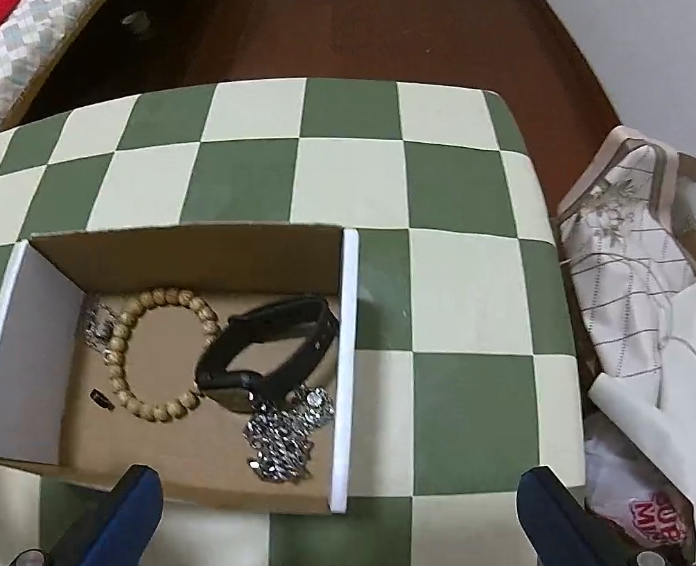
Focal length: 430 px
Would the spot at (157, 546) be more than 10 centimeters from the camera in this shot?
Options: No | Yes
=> Yes
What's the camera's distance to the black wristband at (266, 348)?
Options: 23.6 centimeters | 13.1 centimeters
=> 23.6 centimeters
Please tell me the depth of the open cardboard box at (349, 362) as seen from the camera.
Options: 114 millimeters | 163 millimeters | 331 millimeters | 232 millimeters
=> 163 millimeters
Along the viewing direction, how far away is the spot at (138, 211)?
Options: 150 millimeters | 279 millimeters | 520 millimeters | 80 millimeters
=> 279 millimeters
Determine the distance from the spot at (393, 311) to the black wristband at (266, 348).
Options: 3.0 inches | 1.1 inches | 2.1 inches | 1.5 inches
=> 3.0 inches
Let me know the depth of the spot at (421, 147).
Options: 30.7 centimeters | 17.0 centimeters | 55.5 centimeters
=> 30.7 centimeters
